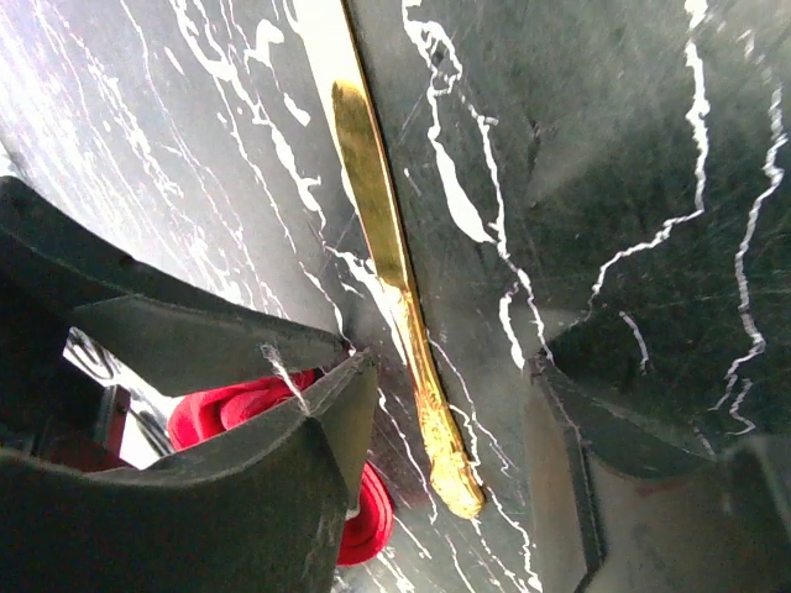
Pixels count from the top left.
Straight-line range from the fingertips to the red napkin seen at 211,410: 19 cm.
